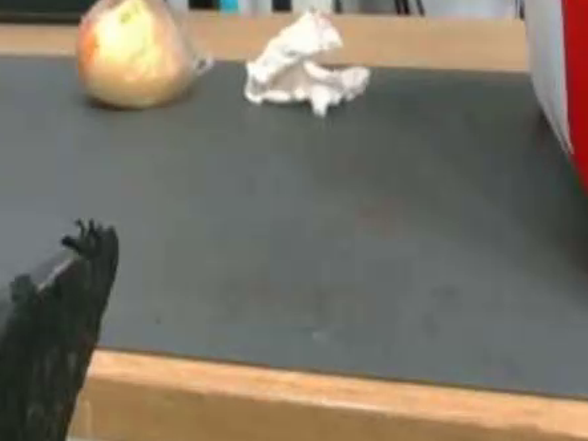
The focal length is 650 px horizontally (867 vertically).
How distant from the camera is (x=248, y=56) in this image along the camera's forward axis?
65.8 centimetres

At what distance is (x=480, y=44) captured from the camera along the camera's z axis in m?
0.67

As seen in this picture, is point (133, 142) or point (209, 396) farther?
point (133, 142)

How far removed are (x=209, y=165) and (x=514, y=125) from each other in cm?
21.1

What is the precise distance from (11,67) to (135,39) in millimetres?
201

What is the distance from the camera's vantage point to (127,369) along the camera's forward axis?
0.25 meters

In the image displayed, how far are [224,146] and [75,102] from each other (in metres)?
0.15

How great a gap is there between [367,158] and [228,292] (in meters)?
0.15

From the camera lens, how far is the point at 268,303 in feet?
0.90

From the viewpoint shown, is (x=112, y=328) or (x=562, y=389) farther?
(x=112, y=328)

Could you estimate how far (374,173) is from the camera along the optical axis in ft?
1.25

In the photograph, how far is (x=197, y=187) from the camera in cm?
37.8

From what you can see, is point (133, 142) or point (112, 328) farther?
point (133, 142)

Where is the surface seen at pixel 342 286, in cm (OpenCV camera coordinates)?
(2.1, 2.2, 28.2)

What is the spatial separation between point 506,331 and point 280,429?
0.09 metres

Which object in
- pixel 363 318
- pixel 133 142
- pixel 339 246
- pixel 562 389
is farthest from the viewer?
pixel 133 142

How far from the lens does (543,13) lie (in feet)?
0.95

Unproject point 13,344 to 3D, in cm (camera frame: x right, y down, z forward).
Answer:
(-3.9, 1.3, 9.4)

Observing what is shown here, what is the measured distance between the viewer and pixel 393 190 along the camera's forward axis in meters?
0.36

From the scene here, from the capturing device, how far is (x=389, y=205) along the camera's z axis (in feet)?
1.14

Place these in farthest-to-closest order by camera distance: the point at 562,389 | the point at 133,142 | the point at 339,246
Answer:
the point at 133,142 → the point at 339,246 → the point at 562,389

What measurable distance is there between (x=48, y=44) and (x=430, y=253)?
0.56 m

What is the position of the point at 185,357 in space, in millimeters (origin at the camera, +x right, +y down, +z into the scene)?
(-41, 39, 249)
